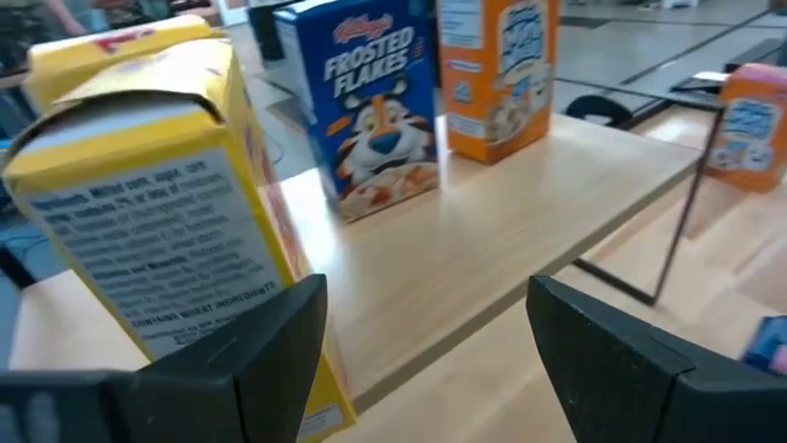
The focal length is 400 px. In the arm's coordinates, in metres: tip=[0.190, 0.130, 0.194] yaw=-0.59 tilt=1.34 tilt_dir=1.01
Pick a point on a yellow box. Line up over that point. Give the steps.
Yellow box: pixel (132, 177)
Spot straight below the gripper: (447, 421)
Error right in the image ≈ -0.057 m
Error up in the image ≈ -0.010 m (measured in the arm's xy plane; from this camera angle, the point appears above the landing spot)
Image right, in the arm's axes = (cos(yaw), sin(yaw)) = (cos(-0.59), sin(-0.59)) = (0.831, -0.556)
Image up, in the arm's axes = (-sin(yaw), cos(yaw)) = (0.556, 0.831)
Move = error right * image right + error up * image up = -0.057 * (0.831, -0.556) + (-0.010) * (0.556, 0.831) = (-0.053, 0.023) m
Goal = tip + move = (0.190, 0.130) + (-0.053, 0.023) = (0.137, 0.153) m
Distance to move = sqrt((-0.053)^2 + 0.023^2) = 0.058 m
Lined up before the move (within 0.02 m)? 0.058 >= 0.02, so no
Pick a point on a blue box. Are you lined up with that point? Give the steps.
Blue box: pixel (357, 43)
Spot straight below the gripper: (447, 421)
Error right in the image ≈ -0.024 m
Error up in the image ≈ 0.138 m
Image right, in the arm's axes = (cos(yaw), sin(yaw)) = (cos(-0.59), sin(-0.59)) = (0.831, -0.556)
Image up, in the arm's axes = (-sin(yaw), cos(yaw)) = (0.556, 0.831)
Move = error right * image right + error up * image up = -0.024 * (0.831, -0.556) + 0.138 * (0.556, 0.831) = (0.057, 0.128) m
Goal = tip + move = (0.190, 0.130) + (0.057, 0.128) = (0.247, 0.258) m
Distance to move = sqrt(0.057^2 + 0.128^2) = 0.140 m
Lined up (within 0.02 m)? 0.140 >= 0.02, so no
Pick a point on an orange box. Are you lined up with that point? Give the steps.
Orange box: pixel (498, 32)
Spot straight below the gripper: (447, 421)
Error right in the image ≈ 0.057 m
Error up in the image ≈ 0.183 m
Image right, in the arm's axes = (cos(yaw), sin(yaw)) = (cos(-0.59), sin(-0.59)) = (0.831, -0.556)
Image up, in the arm's axes = (-sin(yaw), cos(yaw)) = (0.556, 0.831)
Move = error right * image right + error up * image up = 0.057 * (0.831, -0.556) + 0.183 * (0.556, 0.831) = (0.149, 0.120) m
Goal = tip + move = (0.190, 0.130) + (0.149, 0.120) = (0.339, 0.250) m
Distance to move = sqrt(0.149^2 + 0.120^2) = 0.191 m
Lined up (within 0.02 m)? 0.191 >= 0.02, so no
